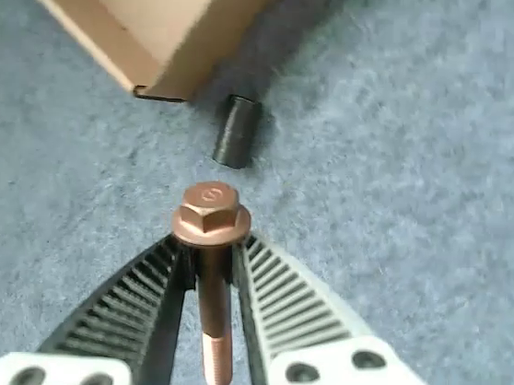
width of the spare sleeve at (239, 129)? Roughly is fine. 18mm
How long is the spare sleeve at (239, 129) please? Roughly is fine. 35mm
Estimate depth: the spare sleeve at (239, 129). Roughly is fine. 202mm
